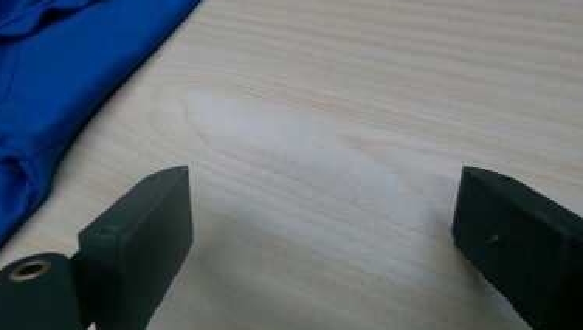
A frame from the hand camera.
**Ranking the spot at pixel (x=442, y=20) and the spot at pixel (x=36, y=199) by distance from the camera, which comes out farther?
A. the spot at pixel (x=442, y=20) B. the spot at pixel (x=36, y=199)**
A. the spot at pixel (x=442, y=20)

**What's the front-to-back distance from the spot at pixel (x=82, y=195) to the spot at pixel (x=140, y=45), relative to the camera?
A. 2 cm B. 3 cm**
B. 3 cm

**Judge whether the spot at pixel (x=560, y=275) lies more than 2.5 cm away from the camera.
A. Yes B. No**
A. Yes

**Quick check: how far is the spot at pixel (x=442, y=20) from the spot at pixel (x=36, y=199)?
A. 18 cm B. 35 cm C. 9 cm**
A. 18 cm

**Work out which of the spot at pixel (x=24, y=107) and the spot at pixel (x=557, y=270) is closer to the camera.
A. the spot at pixel (x=24, y=107) B. the spot at pixel (x=557, y=270)**
B. the spot at pixel (x=557, y=270)

**In three-dimensional space, how far apart are the spot at pixel (x=140, y=45) and the spot at pixel (x=557, y=270)?
A. 34 cm B. 4 cm C. 17 cm D. 8 cm**
C. 17 cm

